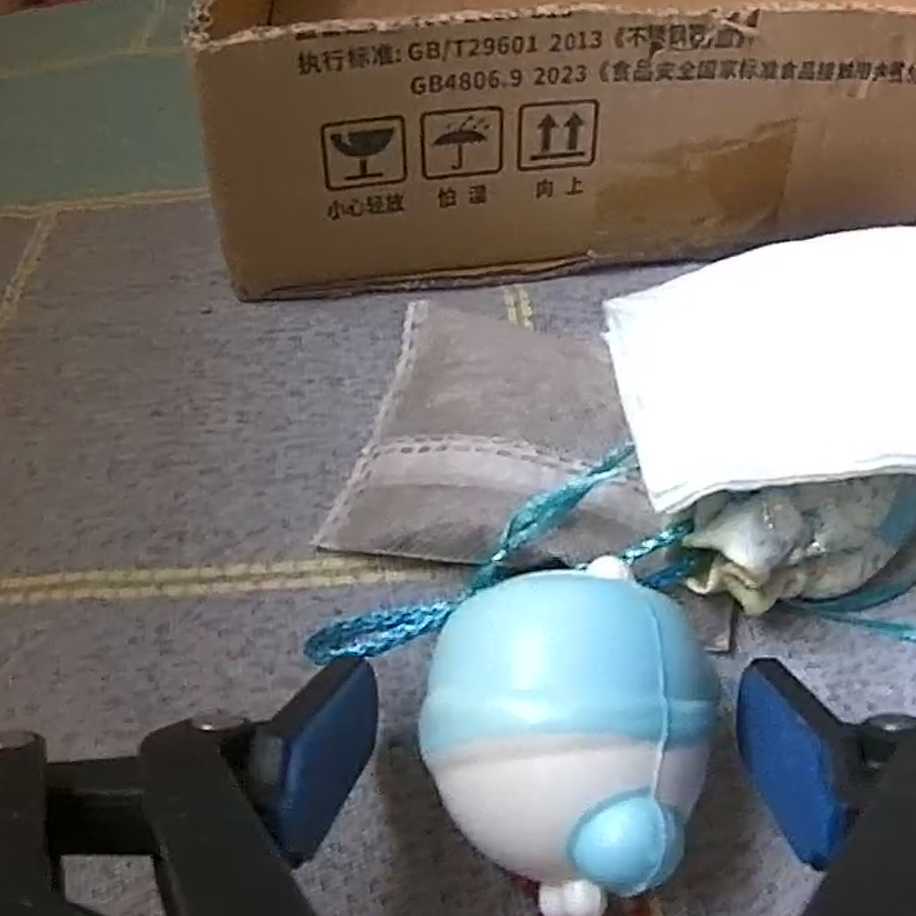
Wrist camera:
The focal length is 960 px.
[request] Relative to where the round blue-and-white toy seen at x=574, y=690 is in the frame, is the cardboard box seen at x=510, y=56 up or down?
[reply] up
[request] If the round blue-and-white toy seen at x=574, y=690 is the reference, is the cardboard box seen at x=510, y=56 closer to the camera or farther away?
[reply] farther
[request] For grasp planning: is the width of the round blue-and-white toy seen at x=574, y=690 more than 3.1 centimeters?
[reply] Yes
